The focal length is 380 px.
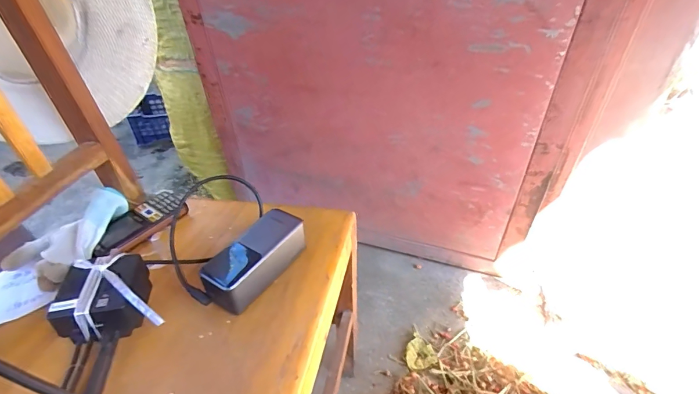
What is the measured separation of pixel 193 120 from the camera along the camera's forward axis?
104.0cm

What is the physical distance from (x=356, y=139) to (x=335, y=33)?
0.233 meters

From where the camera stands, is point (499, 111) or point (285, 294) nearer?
point (285, 294)

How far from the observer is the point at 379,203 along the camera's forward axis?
3.086 feet

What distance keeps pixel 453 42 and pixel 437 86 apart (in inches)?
3.36

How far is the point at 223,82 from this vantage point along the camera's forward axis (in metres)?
0.892

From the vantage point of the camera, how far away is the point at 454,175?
0.819 m

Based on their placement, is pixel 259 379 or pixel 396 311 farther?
pixel 396 311

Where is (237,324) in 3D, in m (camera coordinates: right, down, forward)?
(-0.124, 0.141, 0.420)

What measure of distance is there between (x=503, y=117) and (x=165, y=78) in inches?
35.75

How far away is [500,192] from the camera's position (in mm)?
813

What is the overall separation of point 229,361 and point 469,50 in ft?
1.956

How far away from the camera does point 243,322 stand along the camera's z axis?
0.422 metres

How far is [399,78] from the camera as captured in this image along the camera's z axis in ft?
2.396

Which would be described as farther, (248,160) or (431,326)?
(248,160)

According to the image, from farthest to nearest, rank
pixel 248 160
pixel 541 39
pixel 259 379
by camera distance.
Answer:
1. pixel 248 160
2. pixel 541 39
3. pixel 259 379

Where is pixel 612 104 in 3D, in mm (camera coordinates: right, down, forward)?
(511, -179, 738)

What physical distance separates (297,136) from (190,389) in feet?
2.126

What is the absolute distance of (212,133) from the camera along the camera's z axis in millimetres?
1039

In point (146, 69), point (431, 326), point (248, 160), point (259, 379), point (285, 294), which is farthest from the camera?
point (248, 160)

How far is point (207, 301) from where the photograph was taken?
0.422 m

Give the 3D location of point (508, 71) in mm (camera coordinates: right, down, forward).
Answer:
(274, -215, 653)

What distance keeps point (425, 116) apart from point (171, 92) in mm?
729
